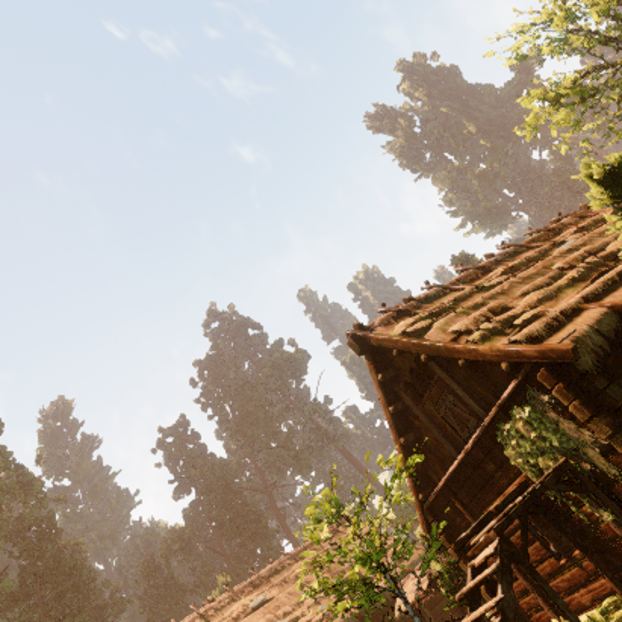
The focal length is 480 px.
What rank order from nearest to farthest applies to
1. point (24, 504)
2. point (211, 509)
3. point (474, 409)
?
point (474, 409) < point (24, 504) < point (211, 509)

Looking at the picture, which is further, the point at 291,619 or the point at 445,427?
the point at 291,619

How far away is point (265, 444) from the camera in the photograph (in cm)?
6876

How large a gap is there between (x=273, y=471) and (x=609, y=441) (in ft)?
225

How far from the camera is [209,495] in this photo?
68455 millimetres

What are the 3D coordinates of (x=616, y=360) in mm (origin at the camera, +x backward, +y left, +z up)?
(-9965, -5851, -863)

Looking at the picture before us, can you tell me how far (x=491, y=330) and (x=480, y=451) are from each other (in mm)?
3194

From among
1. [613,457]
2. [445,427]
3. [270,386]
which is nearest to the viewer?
[613,457]

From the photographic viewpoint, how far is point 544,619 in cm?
1336

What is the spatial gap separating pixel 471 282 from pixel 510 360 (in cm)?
604

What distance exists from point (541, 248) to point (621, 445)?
8843mm

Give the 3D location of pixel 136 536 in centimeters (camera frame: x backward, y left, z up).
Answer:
(-8366, 2887, -3622)

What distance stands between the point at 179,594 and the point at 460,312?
6180 cm

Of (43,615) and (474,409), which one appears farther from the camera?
(43,615)

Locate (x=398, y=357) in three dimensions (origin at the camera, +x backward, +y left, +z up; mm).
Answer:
(-14378, -2465, -1226)

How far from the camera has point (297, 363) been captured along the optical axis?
7923cm

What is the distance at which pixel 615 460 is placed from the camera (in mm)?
9575

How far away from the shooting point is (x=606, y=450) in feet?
31.6

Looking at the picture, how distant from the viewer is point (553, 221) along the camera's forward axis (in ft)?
63.2

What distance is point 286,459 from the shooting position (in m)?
77.2

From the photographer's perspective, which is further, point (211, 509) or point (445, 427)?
point (211, 509)

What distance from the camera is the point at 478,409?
40.4 ft

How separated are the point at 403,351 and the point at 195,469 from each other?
5853 centimetres
